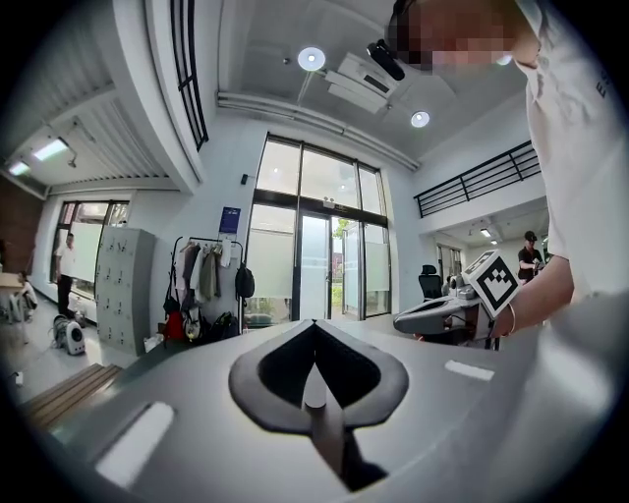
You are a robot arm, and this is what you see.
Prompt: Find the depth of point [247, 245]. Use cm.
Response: 250.4 cm

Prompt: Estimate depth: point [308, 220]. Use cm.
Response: 304.9 cm

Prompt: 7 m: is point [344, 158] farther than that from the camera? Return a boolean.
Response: False

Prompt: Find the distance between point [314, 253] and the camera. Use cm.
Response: 298.3 cm

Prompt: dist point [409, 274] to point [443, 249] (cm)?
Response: 289.2 cm

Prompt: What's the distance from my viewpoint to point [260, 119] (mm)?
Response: 2690 mm

